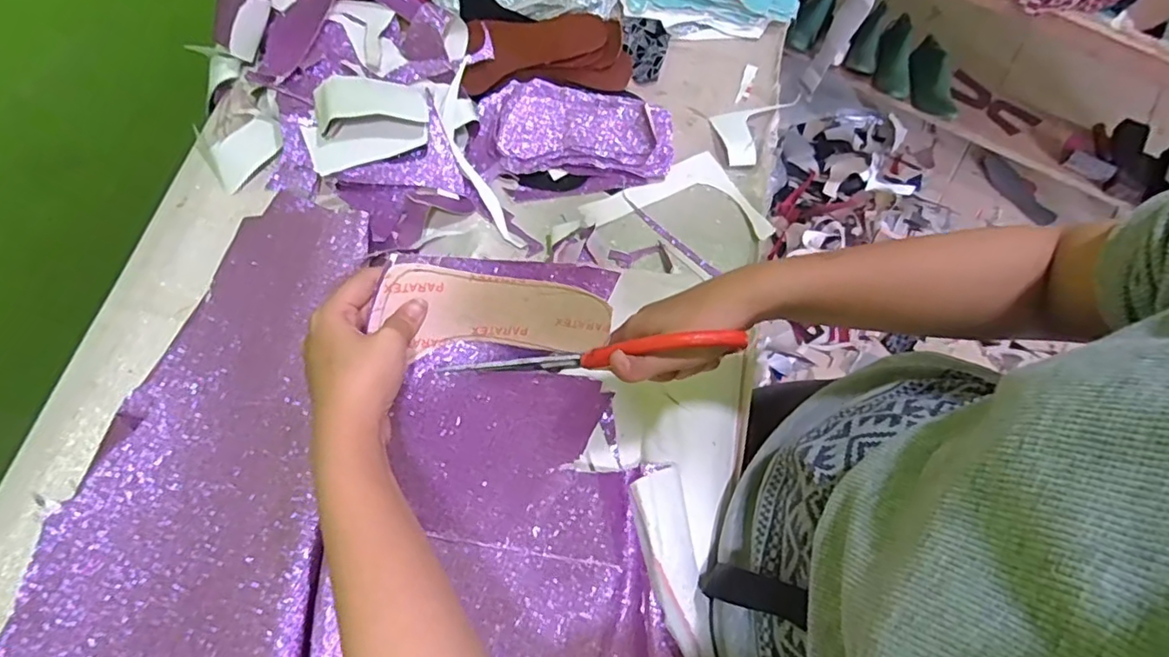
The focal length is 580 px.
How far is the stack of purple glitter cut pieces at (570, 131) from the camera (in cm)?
61.3
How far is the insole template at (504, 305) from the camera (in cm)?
38.8
